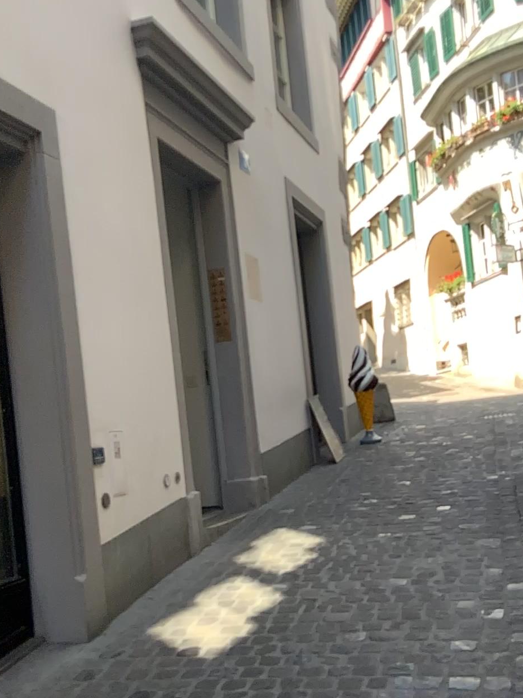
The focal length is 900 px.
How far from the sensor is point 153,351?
4874mm

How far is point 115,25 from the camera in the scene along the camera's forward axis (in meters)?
4.91

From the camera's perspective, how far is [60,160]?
160 inches

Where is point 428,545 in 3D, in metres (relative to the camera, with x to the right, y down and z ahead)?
(0.86, 1.01, 4.54)

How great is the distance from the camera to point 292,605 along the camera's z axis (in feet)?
12.6

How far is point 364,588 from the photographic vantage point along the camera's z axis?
3.98m

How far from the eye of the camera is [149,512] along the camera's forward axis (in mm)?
4570

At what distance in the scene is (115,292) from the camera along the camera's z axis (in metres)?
4.51

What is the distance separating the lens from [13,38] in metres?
3.83

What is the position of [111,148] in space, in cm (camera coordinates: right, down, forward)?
(-76, -101, 466)

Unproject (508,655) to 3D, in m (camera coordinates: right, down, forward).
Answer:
(0.85, 1.06, 3.01)

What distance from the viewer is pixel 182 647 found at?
3475 mm
